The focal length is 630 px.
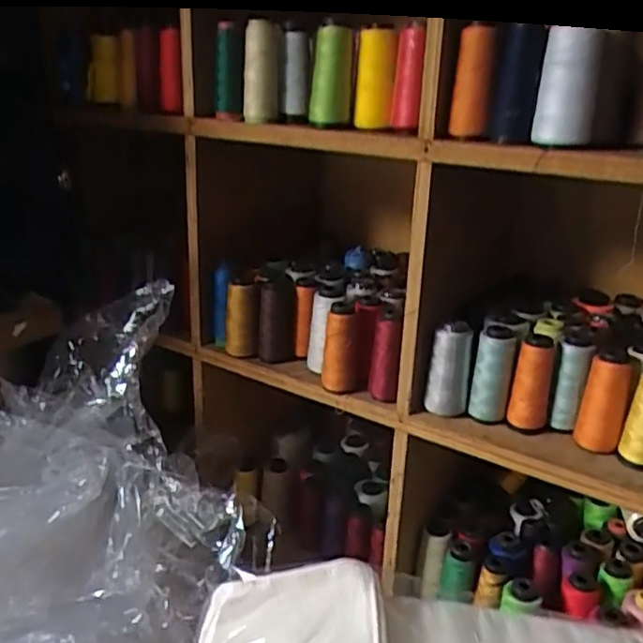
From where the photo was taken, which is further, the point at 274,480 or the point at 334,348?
the point at 274,480

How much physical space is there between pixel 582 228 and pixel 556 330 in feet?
0.540

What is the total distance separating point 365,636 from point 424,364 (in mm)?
483

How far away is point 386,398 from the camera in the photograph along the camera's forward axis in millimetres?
785

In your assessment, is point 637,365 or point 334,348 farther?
point 334,348

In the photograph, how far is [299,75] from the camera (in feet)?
2.515

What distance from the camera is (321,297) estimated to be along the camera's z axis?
0.817 meters

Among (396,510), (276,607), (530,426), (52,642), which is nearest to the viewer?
(276,607)

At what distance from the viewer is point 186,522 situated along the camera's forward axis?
2.618 ft

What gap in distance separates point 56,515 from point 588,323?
2.165 ft

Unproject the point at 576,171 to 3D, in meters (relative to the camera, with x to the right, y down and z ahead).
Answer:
(0.235, -0.138, 0.583)

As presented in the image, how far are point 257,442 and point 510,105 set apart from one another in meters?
0.577

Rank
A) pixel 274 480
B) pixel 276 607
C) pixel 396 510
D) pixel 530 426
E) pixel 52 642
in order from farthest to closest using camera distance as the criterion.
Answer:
pixel 274 480 > pixel 396 510 > pixel 530 426 > pixel 52 642 > pixel 276 607

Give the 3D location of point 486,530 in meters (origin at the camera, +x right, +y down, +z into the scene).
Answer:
(0.238, 0.300, 0.912)

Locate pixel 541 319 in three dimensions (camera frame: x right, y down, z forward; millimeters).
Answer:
(264, -3, 760)

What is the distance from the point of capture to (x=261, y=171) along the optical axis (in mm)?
778

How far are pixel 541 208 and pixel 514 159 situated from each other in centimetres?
18.3

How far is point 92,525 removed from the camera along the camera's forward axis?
2.594 ft

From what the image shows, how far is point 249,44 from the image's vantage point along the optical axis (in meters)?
0.701

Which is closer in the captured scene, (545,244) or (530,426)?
(530,426)

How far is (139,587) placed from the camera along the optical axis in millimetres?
721

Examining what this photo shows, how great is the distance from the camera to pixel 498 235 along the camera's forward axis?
78.8 cm

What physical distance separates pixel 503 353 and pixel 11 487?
59.6 cm
